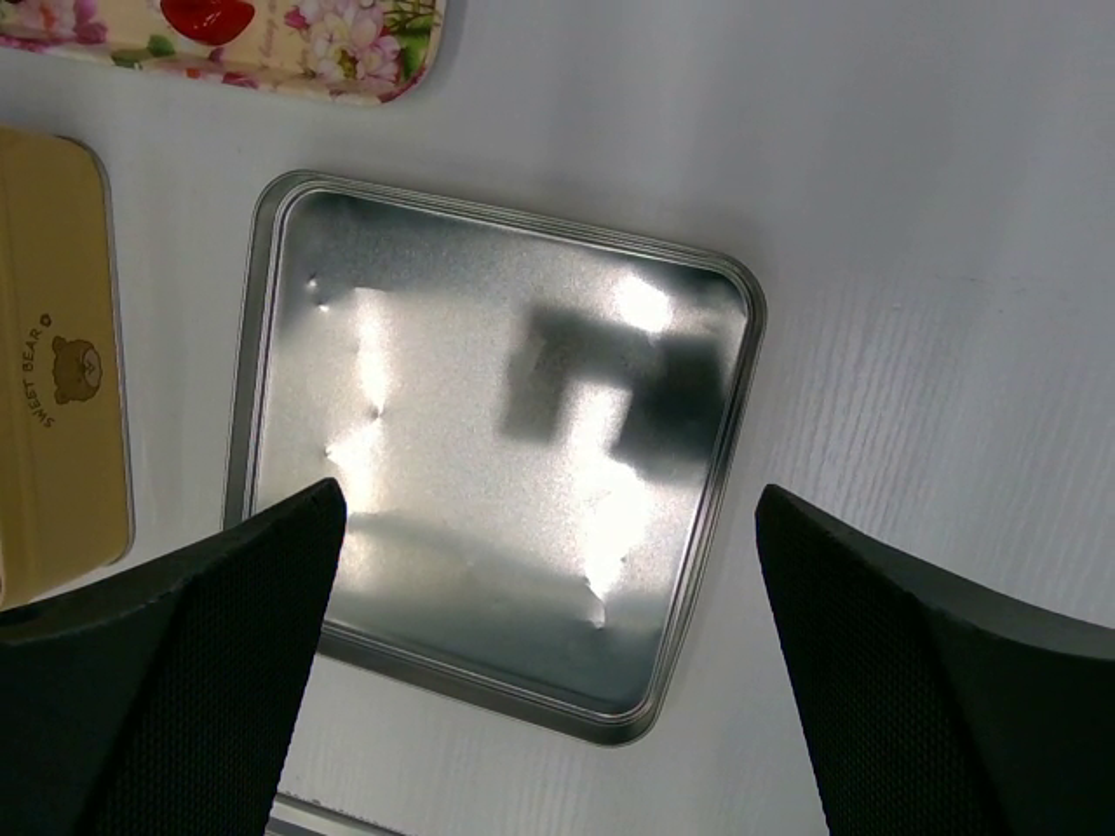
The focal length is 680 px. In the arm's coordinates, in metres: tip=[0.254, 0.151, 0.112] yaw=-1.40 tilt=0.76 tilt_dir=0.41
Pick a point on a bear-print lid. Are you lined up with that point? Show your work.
Bear-print lid: pixel (63, 471)
Where the gripper would land if lowered straight down: (613, 429)
Offset right in the image ≈ -0.208 m
Offset up in the image ≈ -0.020 m
Image right, in the arm's axes = (cos(yaw), sin(yaw)) = (cos(-1.40), sin(-1.40)) = (0.170, -0.985)
Image up, in the arm's axes = (-sin(yaw), cos(yaw)) = (0.985, 0.170)
Move = offset right × image right + offset up × image up = -0.208 × (0.170, -0.985) + (-0.020) × (0.985, 0.170) = (-0.055, 0.201) m
Target = tip + move = (0.254, 0.151) + (-0.055, 0.201) = (0.199, 0.352) m
Distance to move = √((-0.055)² + 0.201²) = 0.208 m
Lined up (within 0.02 m)? 0.208 ≥ 0.02, so no
